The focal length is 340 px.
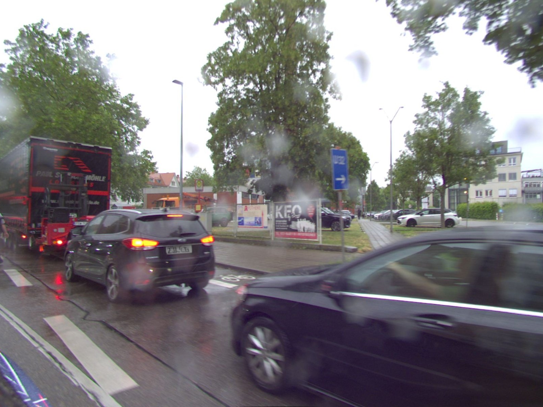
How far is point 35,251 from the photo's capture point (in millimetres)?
11027

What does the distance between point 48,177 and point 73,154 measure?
3.90ft

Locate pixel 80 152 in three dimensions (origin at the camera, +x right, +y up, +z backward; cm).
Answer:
(-698, 182, -1259)

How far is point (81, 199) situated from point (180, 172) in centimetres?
689

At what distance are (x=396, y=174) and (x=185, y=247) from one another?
750 inches

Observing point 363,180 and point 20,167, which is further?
point 363,180

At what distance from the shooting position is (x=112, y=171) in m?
13.3

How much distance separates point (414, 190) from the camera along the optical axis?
30.1 metres

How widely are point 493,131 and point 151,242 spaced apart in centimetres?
2070

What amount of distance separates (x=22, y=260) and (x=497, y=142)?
2373 cm

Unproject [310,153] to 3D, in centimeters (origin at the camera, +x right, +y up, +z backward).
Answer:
(176, 221, -1537)

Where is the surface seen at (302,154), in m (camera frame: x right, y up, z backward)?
(1.41, 2.16, -15.44)

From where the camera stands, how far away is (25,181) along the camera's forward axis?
37.6 feet

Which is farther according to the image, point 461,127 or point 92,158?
point 461,127

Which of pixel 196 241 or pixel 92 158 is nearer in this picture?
pixel 196 241

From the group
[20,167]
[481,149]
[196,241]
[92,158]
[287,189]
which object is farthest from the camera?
[481,149]

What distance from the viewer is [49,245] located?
10.9m

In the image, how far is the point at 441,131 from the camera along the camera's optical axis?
20.2 meters

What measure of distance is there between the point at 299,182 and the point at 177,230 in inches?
473

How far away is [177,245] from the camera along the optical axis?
5.85 meters

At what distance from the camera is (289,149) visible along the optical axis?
1532cm

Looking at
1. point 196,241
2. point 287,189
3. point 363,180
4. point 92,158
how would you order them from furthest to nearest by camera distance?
1. point 363,180
2. point 287,189
3. point 92,158
4. point 196,241

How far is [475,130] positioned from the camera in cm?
1916
